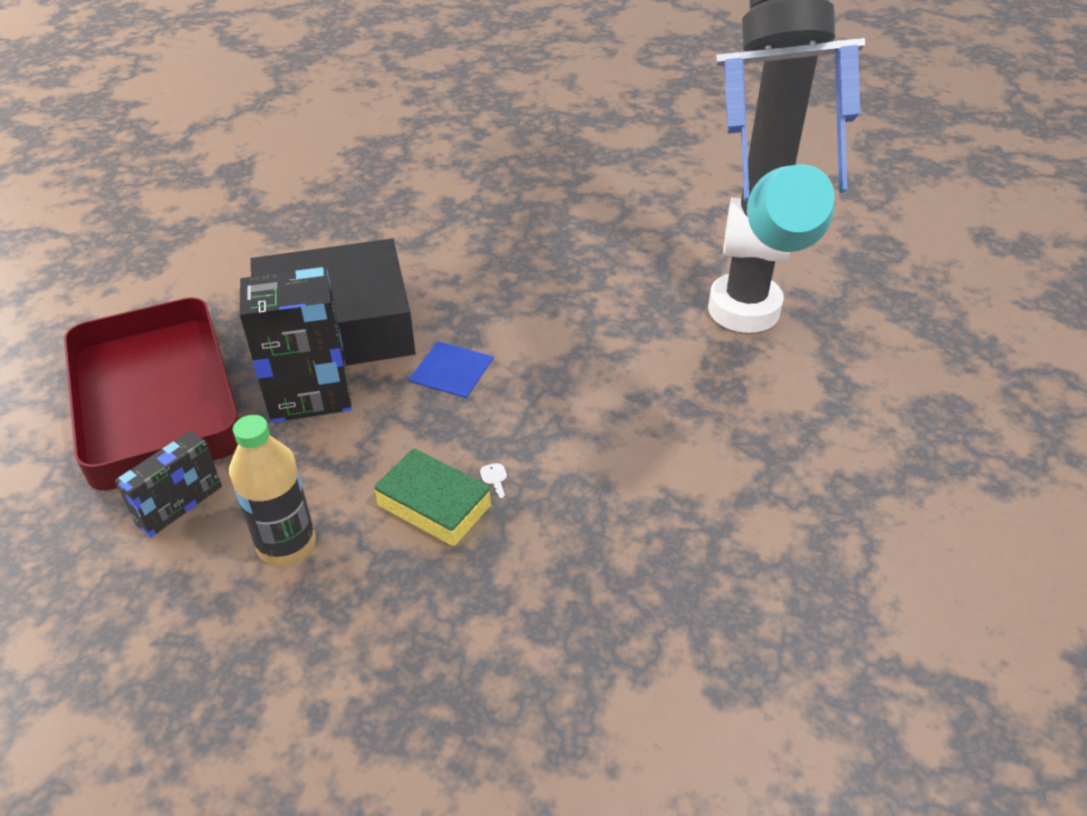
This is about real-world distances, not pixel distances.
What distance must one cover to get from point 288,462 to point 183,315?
1.442ft

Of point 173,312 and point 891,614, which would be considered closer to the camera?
point 891,614

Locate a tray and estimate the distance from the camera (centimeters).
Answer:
(146, 387), 114.5 centimeters

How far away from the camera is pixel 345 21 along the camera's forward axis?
1941mm

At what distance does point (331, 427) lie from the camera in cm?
110.0

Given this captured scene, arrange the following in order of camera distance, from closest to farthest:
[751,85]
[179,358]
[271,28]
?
1. [179,358]
2. [751,85]
3. [271,28]

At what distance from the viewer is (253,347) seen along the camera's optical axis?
102.5cm

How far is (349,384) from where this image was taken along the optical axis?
115.0 centimetres

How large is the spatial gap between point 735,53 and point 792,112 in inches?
11.54

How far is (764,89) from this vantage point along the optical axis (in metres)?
1.025

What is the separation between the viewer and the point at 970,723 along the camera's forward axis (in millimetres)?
835

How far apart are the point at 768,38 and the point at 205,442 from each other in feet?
2.194

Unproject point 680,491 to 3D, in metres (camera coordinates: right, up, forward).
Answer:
(0.150, -0.091, 1.028)

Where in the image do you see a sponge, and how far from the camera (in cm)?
(433, 496), 98.3 cm

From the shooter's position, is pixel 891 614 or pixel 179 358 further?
pixel 179 358

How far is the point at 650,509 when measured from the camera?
1011 mm

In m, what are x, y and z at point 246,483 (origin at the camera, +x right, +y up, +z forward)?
(-0.276, -0.070, 0.875)

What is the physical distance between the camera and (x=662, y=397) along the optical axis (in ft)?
3.724

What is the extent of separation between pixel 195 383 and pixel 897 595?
83.4 cm
